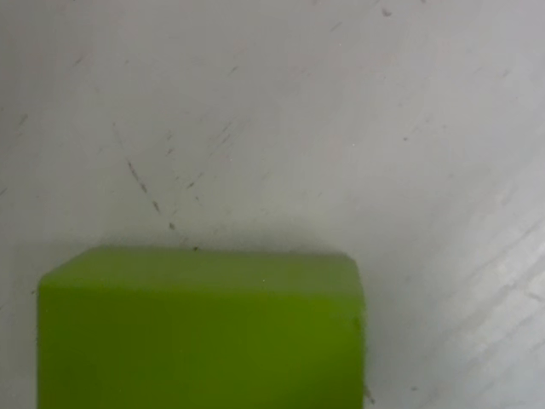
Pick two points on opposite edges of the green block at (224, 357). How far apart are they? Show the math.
Actual size ≈ 5.9 cm
Opposite edges: (38, 350), (363, 363)
Apparent size = √((363 − 38)² + (363 − 350)²) = 325 px
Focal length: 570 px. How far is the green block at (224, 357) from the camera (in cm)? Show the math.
Distance from the camera = focal length × actual size / apparent size = 570 × 5.9 / 325 = 10.3 cm
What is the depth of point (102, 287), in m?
0.11
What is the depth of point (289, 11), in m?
0.13
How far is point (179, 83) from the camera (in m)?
0.13
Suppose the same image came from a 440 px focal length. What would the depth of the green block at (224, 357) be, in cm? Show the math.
Distance from the camera = focal length × actual size / apparent size = 440 × 5.9 / 325 = 8.0 cm
